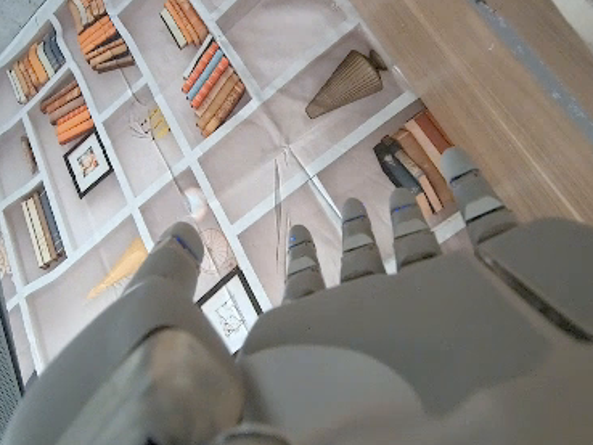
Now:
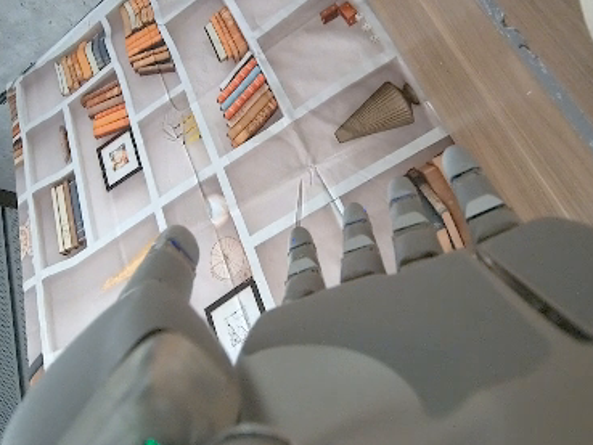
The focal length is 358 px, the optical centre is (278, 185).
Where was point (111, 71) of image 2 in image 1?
[68, 72]
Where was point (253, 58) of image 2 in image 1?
[214, 41]
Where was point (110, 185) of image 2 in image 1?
[82, 192]
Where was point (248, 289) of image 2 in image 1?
[235, 279]
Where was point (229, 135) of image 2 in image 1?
[198, 125]
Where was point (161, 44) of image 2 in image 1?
[116, 37]
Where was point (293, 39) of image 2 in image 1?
[253, 16]
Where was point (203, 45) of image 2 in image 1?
[160, 33]
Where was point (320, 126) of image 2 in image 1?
[290, 104]
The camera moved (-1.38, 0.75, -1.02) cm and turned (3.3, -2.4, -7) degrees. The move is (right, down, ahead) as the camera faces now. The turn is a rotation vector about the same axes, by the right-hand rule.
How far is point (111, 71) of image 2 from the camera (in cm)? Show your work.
Match in image 1: (68, 72)
Lens distortion: small, but non-square pixels can throw off triangulation
Depth ≈ 83.8 cm
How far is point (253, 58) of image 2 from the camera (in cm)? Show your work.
Match in image 1: (214, 41)
Lens distortion: small, but non-square pixels can throw off triangulation
Depth ≈ 68.6 cm
